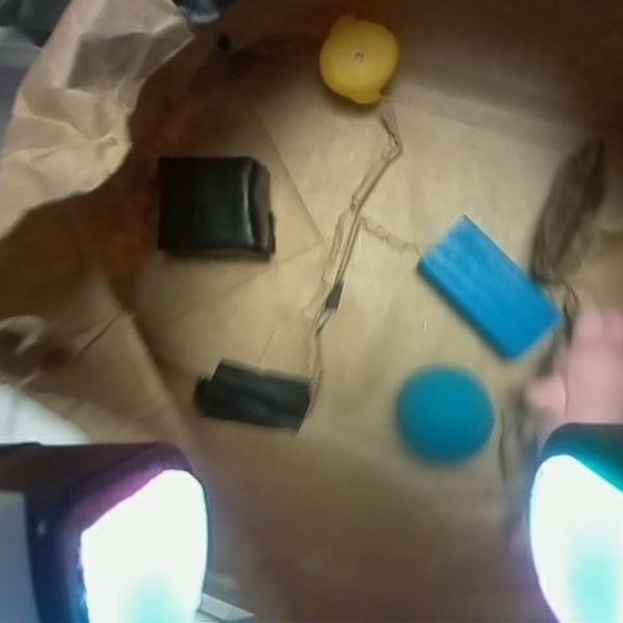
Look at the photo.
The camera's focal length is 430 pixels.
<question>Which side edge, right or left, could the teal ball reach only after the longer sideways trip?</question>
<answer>left</answer>
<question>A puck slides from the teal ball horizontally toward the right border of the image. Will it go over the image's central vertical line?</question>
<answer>no</answer>
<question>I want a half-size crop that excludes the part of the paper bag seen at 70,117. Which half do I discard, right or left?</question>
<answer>left</answer>
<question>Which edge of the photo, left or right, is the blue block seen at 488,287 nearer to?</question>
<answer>right</answer>
